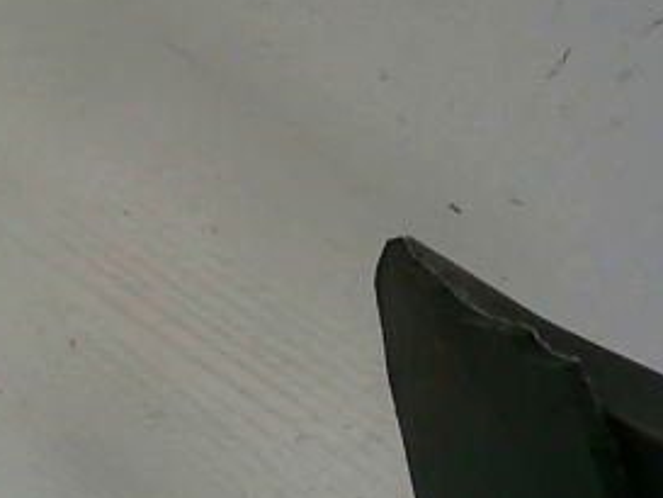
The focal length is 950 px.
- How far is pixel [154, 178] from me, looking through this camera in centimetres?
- 31.1cm
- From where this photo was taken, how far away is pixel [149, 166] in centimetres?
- 31.2cm
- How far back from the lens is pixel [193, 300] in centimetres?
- 30.6cm
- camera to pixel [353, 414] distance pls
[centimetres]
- 31.1cm
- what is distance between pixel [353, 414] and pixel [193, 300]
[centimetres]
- 6.2cm
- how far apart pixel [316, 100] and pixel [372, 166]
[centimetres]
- 2.9cm
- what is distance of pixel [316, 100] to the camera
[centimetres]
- 33.0cm
